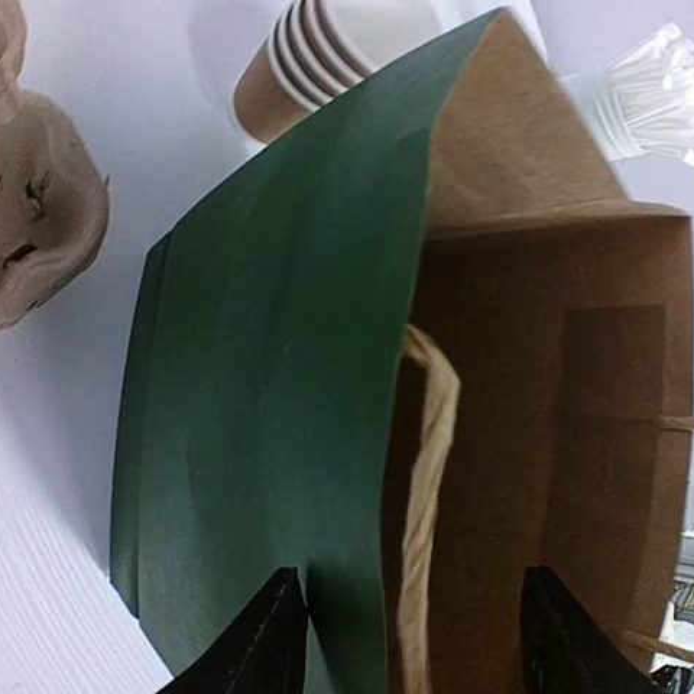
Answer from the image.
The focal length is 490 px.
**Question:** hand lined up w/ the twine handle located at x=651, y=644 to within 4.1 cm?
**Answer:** no

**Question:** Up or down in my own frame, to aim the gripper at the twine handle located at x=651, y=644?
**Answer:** down

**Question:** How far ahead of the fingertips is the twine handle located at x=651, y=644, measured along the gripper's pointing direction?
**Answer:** approximately 10 mm

